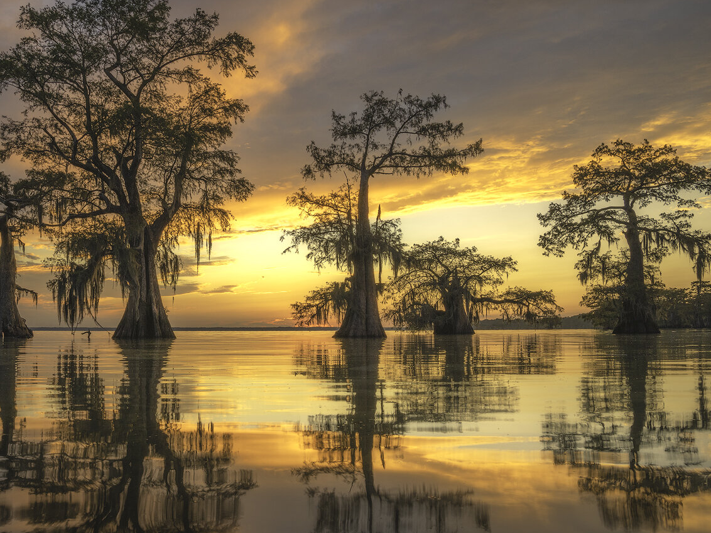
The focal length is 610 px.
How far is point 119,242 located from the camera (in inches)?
821

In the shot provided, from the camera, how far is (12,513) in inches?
60.0

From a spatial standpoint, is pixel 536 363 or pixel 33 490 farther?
pixel 536 363

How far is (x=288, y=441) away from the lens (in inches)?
109

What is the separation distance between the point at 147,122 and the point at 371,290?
443 inches

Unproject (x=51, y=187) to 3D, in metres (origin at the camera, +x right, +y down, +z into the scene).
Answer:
(-10.81, -2.85, 20.62)

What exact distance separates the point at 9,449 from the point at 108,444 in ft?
1.36

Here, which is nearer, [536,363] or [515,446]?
[515,446]

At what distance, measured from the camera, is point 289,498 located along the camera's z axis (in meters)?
1.80

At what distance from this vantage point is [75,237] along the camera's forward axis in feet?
72.4

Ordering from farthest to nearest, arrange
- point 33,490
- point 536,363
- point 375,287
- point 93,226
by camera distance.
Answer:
1. point 375,287
2. point 93,226
3. point 536,363
4. point 33,490

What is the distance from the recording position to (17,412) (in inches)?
136

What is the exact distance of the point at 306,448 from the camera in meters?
2.59

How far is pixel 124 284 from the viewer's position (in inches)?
817

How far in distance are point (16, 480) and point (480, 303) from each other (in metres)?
40.4

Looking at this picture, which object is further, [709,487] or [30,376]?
[30,376]

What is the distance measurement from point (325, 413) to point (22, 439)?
5.73 feet

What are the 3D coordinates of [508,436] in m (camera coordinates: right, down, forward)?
(0.71, 0.81, 2.95)

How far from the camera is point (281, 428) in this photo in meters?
3.13

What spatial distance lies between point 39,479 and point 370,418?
1.96 m

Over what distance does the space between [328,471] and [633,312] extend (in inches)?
1126

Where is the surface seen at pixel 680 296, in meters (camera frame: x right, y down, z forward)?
(14.72, 1.49, 30.57)

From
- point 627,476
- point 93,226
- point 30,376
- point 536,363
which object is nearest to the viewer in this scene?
point 627,476
